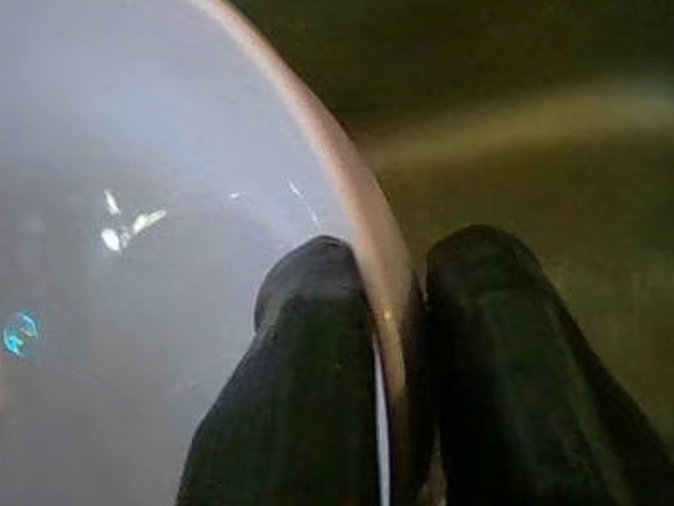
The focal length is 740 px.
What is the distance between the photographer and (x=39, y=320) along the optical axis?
15.1 cm

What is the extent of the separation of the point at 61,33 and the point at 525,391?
0.098 m

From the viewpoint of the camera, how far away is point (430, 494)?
78mm

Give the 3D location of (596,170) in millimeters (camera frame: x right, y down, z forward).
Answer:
(105, -34, 296)

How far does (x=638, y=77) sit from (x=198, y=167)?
8.22 inches

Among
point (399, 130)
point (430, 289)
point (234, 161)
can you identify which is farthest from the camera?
point (399, 130)

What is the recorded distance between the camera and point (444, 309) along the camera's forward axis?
0.250 ft

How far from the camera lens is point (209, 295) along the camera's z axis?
13.7 centimetres

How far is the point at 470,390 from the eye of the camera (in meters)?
0.068

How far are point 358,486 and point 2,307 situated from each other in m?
0.117

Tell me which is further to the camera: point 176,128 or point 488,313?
point 176,128

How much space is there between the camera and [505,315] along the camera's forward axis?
0.231ft

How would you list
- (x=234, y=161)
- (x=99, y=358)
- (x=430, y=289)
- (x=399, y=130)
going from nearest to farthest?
(x=430, y=289)
(x=234, y=161)
(x=99, y=358)
(x=399, y=130)

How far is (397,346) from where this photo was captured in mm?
77

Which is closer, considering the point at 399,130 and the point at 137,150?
the point at 137,150

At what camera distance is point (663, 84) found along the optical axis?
0.277m

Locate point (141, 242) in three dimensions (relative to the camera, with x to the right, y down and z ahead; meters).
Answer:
(-0.038, -0.002, 0.142)

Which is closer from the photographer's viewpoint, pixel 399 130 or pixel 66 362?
pixel 66 362

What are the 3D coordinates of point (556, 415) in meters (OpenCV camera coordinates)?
(0.018, 0.013, 0.062)

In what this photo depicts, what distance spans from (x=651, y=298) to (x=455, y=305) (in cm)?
22.8

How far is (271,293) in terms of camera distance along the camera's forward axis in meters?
0.080
